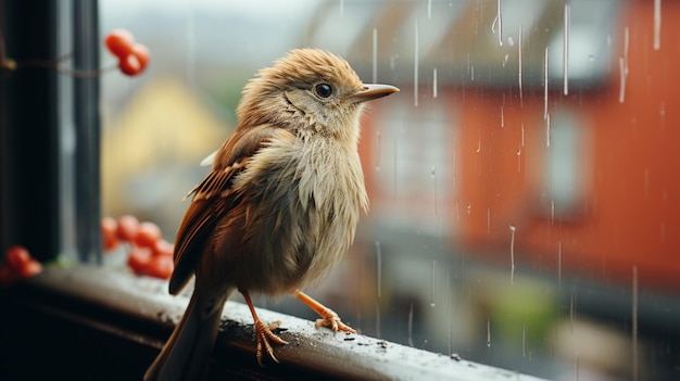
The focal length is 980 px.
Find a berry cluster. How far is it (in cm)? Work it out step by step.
Position in the image: (140, 245)
Endpoints: (103, 218), (172, 270)
Size in pixels = sqrt((172 - 103)**2 + (270 - 218)**2) = 86 px
Actual size ~ 2.1 cm
Distance from the camera = focal length * actual size / size in pixels = 980 * 2.1 / 86 = 23.9 cm
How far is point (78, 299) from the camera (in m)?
0.233
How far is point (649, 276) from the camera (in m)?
0.178
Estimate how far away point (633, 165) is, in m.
0.175
